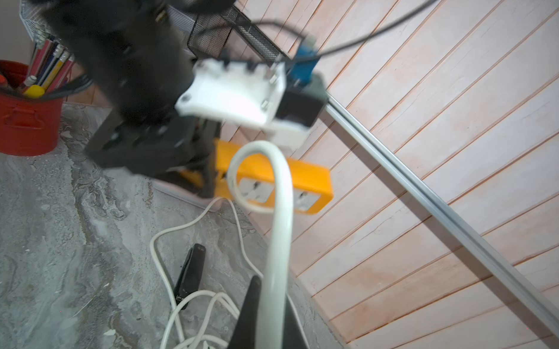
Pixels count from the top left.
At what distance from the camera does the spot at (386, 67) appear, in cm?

44.9 cm

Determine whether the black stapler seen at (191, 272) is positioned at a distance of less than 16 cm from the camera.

no

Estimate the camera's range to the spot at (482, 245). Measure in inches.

15.0 in

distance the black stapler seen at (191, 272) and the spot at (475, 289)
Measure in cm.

56.6 cm

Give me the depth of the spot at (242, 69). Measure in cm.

13.3 cm

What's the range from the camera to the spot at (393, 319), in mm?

503 mm

